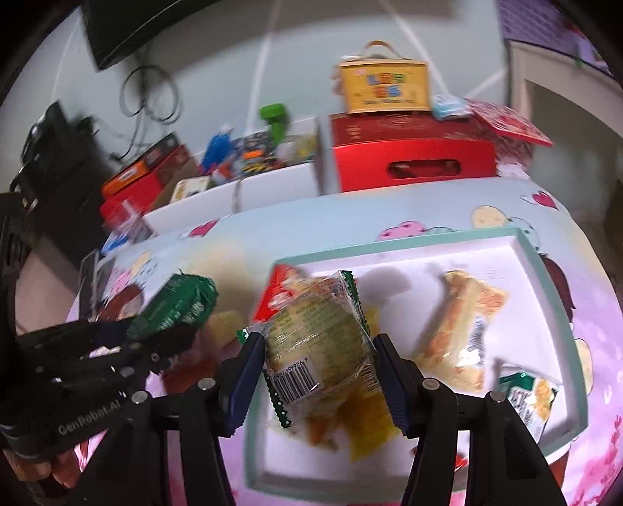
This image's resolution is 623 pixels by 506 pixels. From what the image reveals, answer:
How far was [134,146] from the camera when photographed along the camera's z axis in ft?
1.871

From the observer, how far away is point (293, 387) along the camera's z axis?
10.4cm

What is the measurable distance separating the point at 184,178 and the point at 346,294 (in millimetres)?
683

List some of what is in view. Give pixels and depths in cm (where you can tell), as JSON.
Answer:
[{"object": "orange-crusted bar", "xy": [463, 323], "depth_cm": 15.2}, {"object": "white tray", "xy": [533, 264]}, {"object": "red packet", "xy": [278, 296], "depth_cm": 20.6}, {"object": "clear-wrapped round pastry", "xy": [319, 346]}, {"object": "green-white packet", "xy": [526, 397]}]

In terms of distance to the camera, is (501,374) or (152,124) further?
(152,124)

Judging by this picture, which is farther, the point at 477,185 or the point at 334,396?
the point at 477,185

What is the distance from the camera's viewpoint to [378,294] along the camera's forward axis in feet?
0.761

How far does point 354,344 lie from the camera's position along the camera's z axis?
104 millimetres

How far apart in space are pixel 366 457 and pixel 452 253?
219 mm

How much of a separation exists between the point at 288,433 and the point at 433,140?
1.565 feet

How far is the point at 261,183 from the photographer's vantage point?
1.274 ft

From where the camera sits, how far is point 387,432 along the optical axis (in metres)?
0.134

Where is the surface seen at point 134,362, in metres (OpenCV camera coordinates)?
(-0.088, 0.042, 0.086)

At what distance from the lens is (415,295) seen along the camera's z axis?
0.721 ft

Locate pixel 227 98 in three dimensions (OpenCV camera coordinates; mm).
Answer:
(-245, -490, 499)

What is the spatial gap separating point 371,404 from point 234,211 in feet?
1.326

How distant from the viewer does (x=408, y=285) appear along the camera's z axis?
229 millimetres

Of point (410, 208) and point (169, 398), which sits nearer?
point (169, 398)
